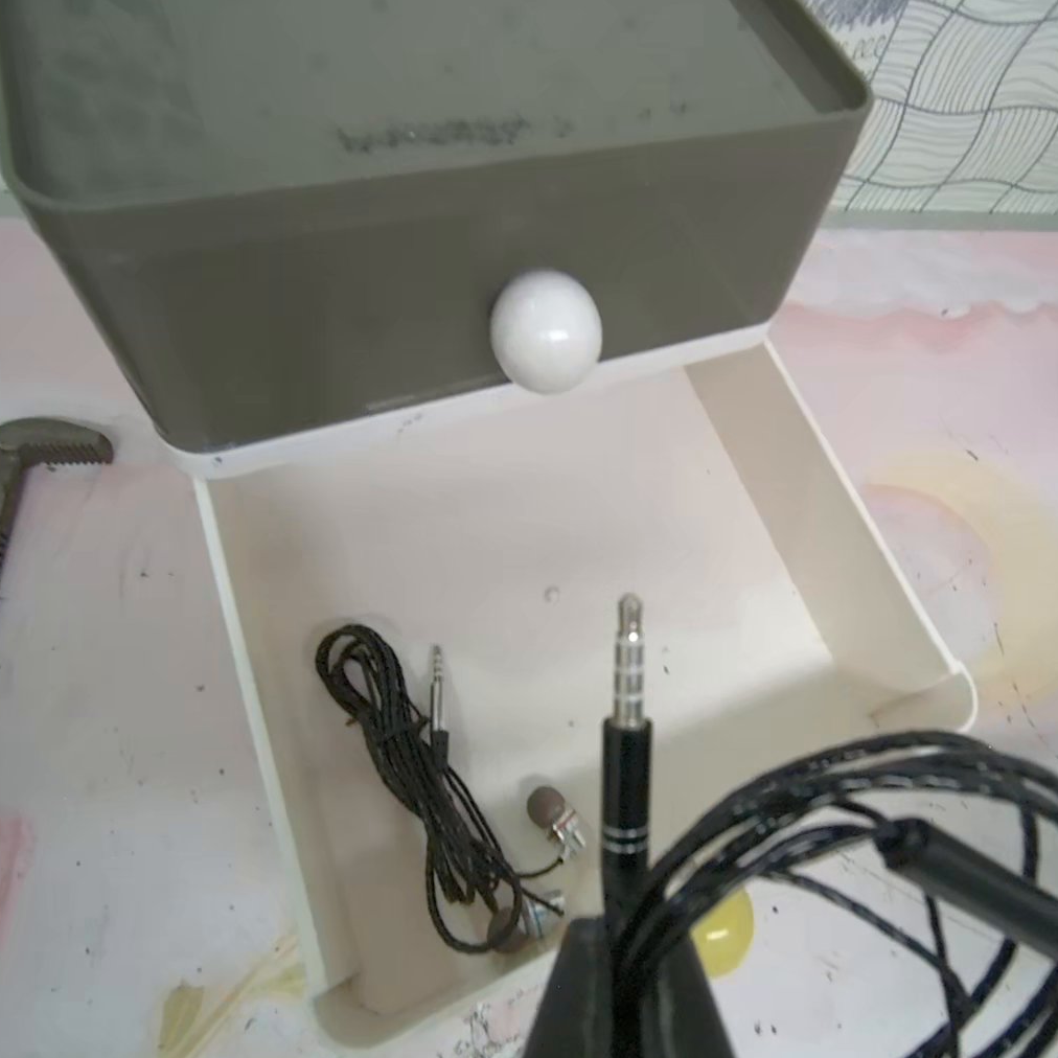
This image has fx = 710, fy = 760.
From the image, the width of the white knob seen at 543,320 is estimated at 1.1 in.
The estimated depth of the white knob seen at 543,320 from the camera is 6.7 in.
